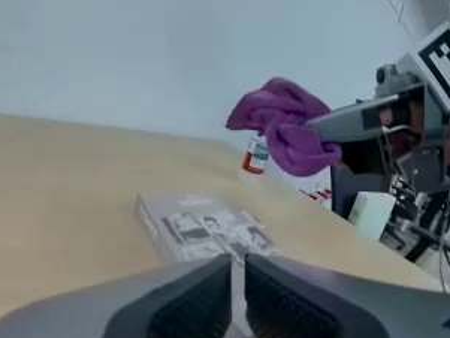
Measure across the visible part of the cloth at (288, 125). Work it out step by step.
True size ≈ 10.7 cm
Edge pixels: (248, 94), (337, 162)
Apparent size = √((337 − 248)² + (162 − 94)²) = 112 px
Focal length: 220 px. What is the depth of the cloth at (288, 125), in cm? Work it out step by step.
Depth = focal length × true size / apparent size = 220 × 10.7 / 112 = 21.0 cm
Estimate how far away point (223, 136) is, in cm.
107.0
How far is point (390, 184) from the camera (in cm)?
99.1
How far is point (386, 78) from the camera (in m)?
0.213
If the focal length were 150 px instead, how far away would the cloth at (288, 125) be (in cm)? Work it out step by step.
Depth = focal length × true size / apparent size = 150 × 10.7 / 112 = 14.3 cm
